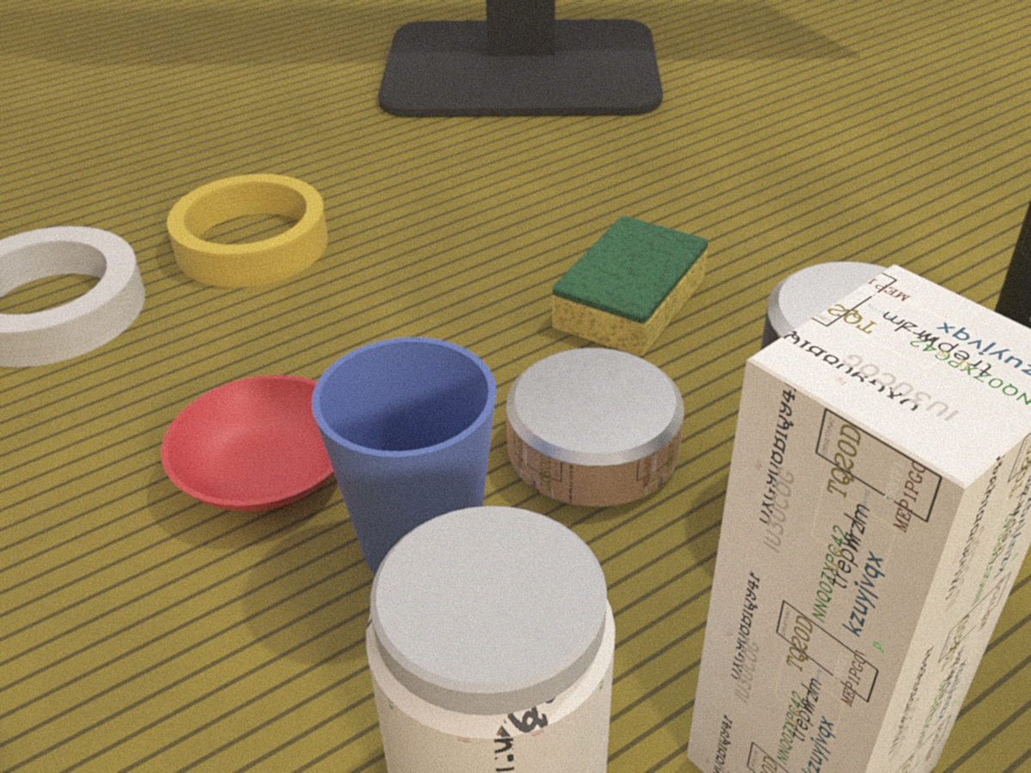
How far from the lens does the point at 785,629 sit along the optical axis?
32.6 centimetres

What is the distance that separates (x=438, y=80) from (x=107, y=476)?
45.1 centimetres

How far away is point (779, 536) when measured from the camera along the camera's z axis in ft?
1.01

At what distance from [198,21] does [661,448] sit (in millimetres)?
700

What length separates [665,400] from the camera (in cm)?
51.6

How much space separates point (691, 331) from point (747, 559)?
0.992 feet

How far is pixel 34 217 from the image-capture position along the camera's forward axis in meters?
0.72

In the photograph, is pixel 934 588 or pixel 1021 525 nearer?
pixel 934 588

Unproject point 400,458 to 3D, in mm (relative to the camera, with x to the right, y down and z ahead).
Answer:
(-43, 27, 408)

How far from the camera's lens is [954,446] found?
0.26m

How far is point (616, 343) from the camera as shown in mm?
598

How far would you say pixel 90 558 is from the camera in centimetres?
49.3

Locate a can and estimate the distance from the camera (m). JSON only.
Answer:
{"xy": [594, 427], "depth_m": 0.502}

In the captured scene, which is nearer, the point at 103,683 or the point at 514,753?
the point at 514,753

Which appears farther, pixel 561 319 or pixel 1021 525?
pixel 561 319

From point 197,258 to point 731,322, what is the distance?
31.8 centimetres

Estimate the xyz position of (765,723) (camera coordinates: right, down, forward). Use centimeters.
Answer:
(8.3, 11.1, 35.7)

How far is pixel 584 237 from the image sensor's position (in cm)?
69.2
